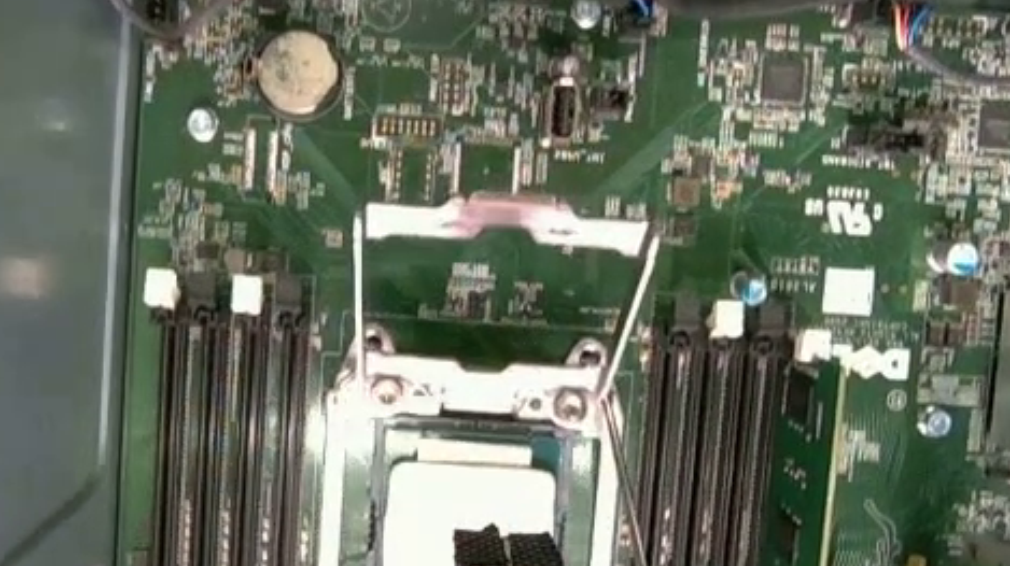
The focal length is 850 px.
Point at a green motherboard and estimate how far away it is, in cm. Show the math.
Position in the image: (836, 211)
Edge pixels: (129, 328), (996, 367)
Size in pixels = sqrt((996 - 129)**2 + (367 - 328)**2) = 868 px
Real size ~ 22.6 cm
Depth = focal length * real size / size in pixels = 850 * 22.6 / 868 = 22.1 cm
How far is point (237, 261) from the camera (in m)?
0.215
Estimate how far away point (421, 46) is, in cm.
21.4
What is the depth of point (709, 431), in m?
0.218
